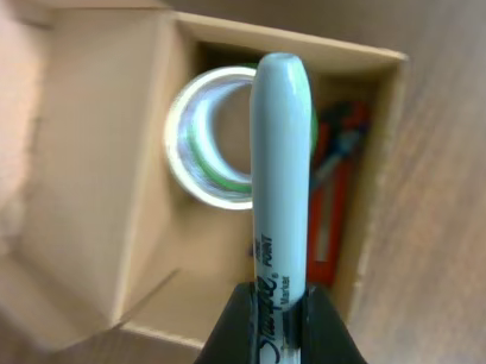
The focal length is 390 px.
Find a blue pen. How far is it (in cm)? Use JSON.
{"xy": [281, 96], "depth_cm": 7.0}
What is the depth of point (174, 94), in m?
0.26
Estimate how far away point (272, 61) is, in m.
0.07
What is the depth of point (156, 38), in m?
0.24
